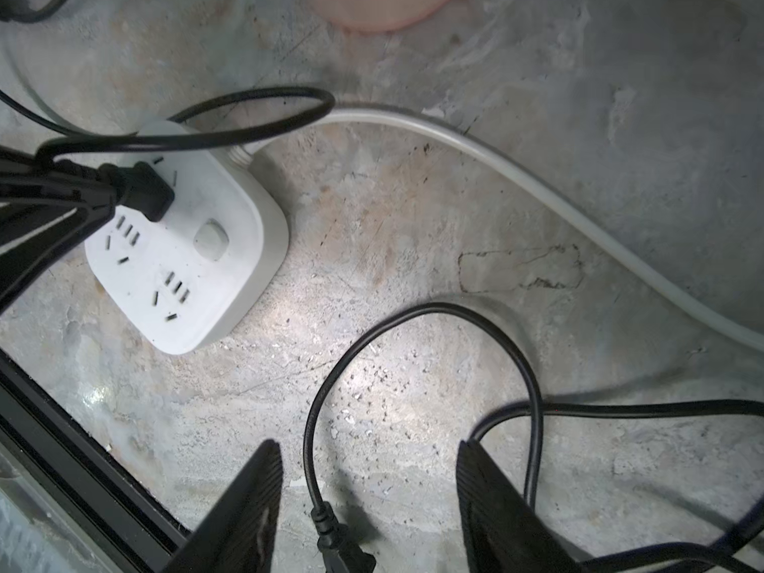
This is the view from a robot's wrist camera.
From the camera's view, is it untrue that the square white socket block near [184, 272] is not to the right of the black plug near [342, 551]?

no

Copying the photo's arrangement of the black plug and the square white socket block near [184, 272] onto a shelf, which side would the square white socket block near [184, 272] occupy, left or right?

left

